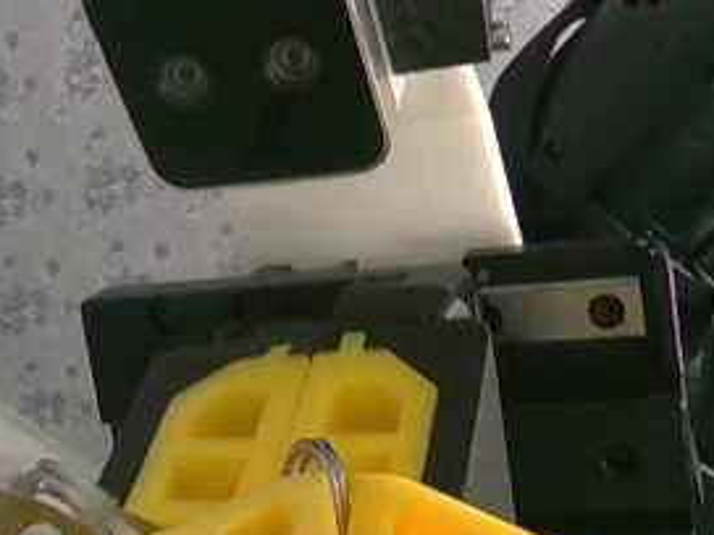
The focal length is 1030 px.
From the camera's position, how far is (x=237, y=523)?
0.083 m

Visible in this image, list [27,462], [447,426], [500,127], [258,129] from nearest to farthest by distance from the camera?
[447,426] < [258,129] < [500,127] < [27,462]

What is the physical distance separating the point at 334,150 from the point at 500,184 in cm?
3.0

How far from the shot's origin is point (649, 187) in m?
0.230

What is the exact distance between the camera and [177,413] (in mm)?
149

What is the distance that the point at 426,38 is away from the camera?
0.154 m

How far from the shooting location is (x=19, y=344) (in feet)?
2.639

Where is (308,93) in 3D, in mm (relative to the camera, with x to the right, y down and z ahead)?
(-8, -27, 157)

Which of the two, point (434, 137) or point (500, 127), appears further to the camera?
point (500, 127)

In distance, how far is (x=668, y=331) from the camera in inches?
6.71

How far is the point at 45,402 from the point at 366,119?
72.0 centimetres

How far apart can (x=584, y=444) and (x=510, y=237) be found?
0.118ft

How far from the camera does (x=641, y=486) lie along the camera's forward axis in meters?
0.173

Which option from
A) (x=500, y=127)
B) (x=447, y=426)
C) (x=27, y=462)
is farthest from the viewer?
(x=27, y=462)

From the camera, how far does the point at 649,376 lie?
17.2cm

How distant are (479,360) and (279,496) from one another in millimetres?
62

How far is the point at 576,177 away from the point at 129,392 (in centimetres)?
11.1

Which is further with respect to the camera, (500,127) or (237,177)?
(500,127)

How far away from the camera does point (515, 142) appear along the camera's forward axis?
24.2cm

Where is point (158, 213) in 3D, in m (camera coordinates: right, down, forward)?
(-0.145, -0.040, 0.748)

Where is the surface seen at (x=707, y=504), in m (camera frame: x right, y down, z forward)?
(0.086, 0.058, 0.264)

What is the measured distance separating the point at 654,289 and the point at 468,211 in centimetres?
3.3
